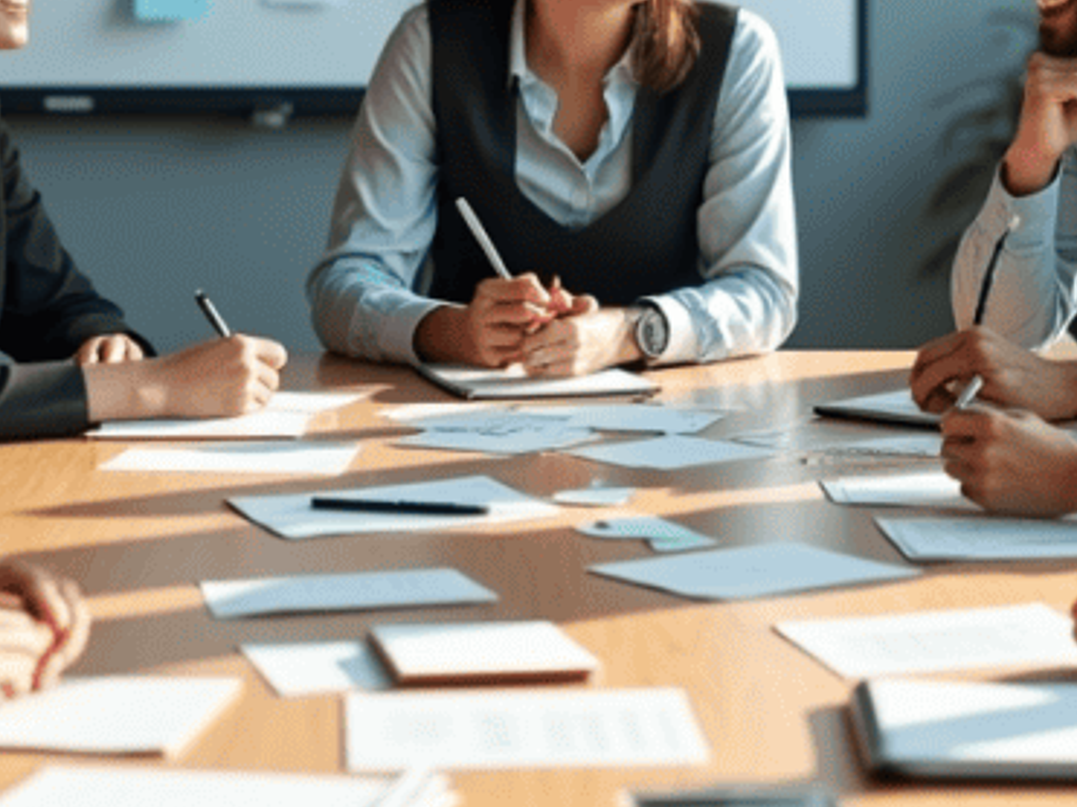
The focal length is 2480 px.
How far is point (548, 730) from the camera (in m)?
1.344
